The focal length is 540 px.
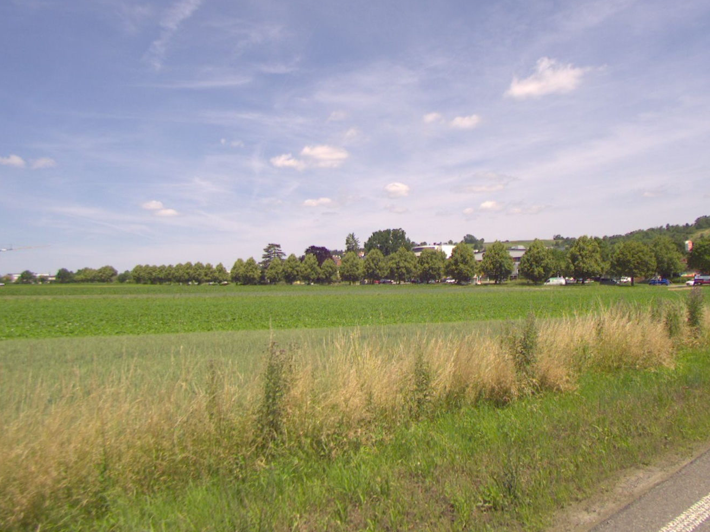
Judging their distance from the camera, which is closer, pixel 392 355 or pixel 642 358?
pixel 642 358

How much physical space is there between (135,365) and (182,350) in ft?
8.65

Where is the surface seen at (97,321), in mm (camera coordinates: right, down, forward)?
(-12265, 2571, 25960)

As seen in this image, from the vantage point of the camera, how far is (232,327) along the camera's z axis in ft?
76.6

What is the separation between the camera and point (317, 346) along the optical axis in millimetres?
13301

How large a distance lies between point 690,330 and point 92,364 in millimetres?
11163

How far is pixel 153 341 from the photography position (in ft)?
53.2

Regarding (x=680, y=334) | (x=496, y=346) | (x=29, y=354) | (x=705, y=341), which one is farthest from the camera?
(x=29, y=354)

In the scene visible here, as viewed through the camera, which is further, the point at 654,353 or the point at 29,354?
the point at 29,354

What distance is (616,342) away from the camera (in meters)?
7.66

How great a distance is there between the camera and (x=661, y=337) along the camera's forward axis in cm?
876

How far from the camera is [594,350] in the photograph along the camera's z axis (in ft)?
24.0

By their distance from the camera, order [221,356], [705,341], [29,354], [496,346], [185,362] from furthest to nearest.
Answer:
[29,354] > [221,356] > [185,362] > [705,341] > [496,346]

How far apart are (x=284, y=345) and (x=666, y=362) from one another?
936 cm

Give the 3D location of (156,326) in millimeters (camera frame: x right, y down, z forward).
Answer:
(-8539, 2503, 23355)

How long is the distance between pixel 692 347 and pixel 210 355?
9187 millimetres

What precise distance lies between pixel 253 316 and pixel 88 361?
1909 cm

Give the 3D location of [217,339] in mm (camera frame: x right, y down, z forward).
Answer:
(-3913, 2033, 15471)

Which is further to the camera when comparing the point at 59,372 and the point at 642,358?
the point at 59,372

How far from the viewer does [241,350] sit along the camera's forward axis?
43.9 ft

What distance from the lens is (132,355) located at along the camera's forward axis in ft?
40.1

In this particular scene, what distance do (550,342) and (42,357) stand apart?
1101 cm

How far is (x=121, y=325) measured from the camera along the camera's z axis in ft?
75.2
